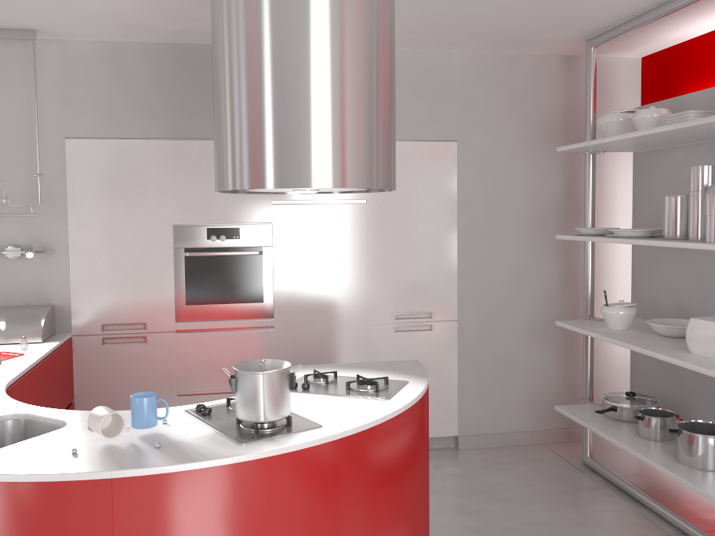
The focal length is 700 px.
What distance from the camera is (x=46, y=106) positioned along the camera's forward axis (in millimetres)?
4008

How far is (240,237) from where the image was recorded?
428 centimetres

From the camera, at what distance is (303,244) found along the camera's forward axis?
14.3 feet

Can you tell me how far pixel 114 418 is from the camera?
7.14 ft

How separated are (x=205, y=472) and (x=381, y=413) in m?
0.69

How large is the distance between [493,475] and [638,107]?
7.84ft

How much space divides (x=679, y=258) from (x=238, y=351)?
2633 mm

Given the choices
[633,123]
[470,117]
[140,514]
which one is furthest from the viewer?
[470,117]

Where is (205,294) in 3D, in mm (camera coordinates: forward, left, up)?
(4259, 935, -161)

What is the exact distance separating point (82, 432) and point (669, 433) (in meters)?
2.77

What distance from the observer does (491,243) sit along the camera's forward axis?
4582mm

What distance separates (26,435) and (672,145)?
11.1ft

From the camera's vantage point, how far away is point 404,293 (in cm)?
450

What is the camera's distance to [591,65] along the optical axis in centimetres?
413

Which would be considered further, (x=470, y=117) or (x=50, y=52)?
(x=470, y=117)

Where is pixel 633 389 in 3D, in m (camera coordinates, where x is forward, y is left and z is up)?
(4.37, -1.73, -0.76)

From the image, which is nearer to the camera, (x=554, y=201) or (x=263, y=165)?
(x=263, y=165)

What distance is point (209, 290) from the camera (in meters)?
4.26

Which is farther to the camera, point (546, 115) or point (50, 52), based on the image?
point (546, 115)

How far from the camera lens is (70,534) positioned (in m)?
1.89

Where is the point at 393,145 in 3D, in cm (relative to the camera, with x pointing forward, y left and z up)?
(239, -12, 42)

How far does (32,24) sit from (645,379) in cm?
405

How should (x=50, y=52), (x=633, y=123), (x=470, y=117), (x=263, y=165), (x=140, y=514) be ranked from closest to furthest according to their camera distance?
(x=140, y=514) < (x=263, y=165) < (x=633, y=123) < (x=50, y=52) < (x=470, y=117)
